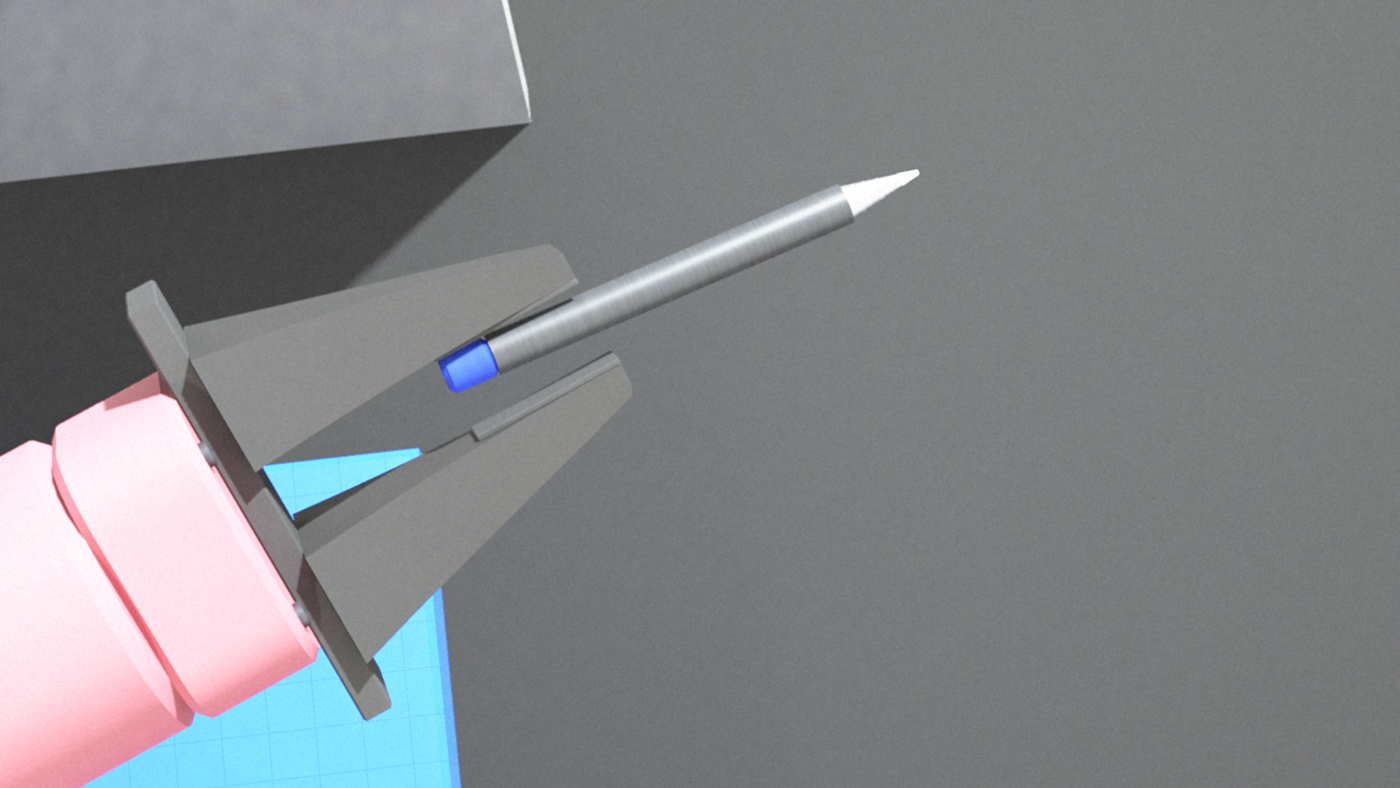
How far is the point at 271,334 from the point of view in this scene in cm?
47.2

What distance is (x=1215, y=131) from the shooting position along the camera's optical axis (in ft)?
4.798

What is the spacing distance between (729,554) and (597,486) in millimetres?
79

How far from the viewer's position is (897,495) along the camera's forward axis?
142.6 cm

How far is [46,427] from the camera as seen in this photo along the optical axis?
1435 mm

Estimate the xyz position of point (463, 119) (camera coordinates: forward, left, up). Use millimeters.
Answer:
(1446, 128, 148)

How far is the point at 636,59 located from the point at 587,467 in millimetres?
229

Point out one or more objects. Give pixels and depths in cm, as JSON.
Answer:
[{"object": "pen", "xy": [664, 281], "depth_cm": 49.3}]

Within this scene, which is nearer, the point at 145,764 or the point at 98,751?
the point at 98,751

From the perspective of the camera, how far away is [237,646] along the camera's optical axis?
46.9 centimetres

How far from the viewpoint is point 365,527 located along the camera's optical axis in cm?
48.3

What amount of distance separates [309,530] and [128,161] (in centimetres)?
99.9

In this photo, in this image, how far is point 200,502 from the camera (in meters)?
0.462

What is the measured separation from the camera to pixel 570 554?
142.1 cm

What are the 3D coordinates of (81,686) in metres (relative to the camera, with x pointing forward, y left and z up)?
(0.459, 0.106, -0.050)

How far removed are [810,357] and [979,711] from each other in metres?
0.209

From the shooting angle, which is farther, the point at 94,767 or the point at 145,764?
the point at 145,764
